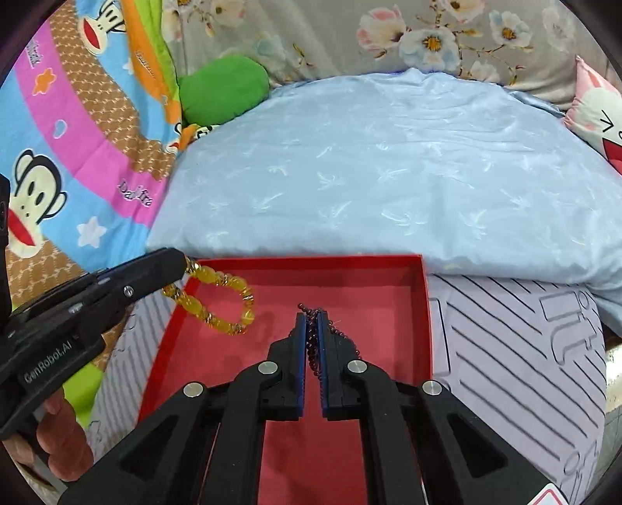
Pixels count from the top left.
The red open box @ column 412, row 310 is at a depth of 20.9 centimetres.
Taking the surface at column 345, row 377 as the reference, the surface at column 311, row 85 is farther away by 61.8 centimetres.
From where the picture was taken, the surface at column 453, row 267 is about 20.2 centimetres away.
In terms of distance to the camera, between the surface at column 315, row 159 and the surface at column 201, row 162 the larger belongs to the surface at column 201, row 162.
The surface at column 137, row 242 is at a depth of 34.5 centimetres.
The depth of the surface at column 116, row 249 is 33.5 centimetres.
